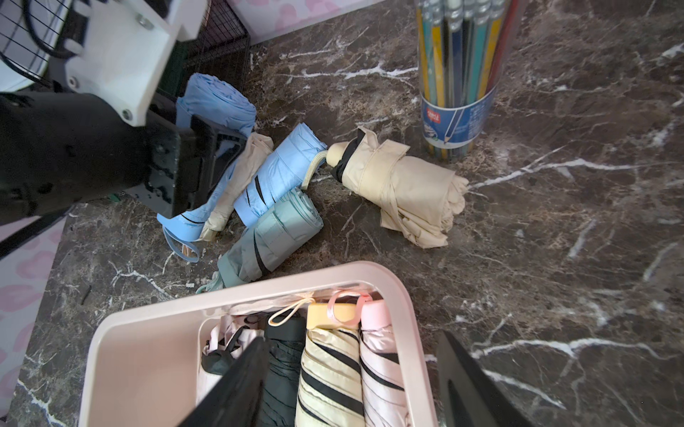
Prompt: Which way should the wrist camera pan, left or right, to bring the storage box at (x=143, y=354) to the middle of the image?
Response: Left.

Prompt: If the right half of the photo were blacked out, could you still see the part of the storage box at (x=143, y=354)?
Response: Yes.

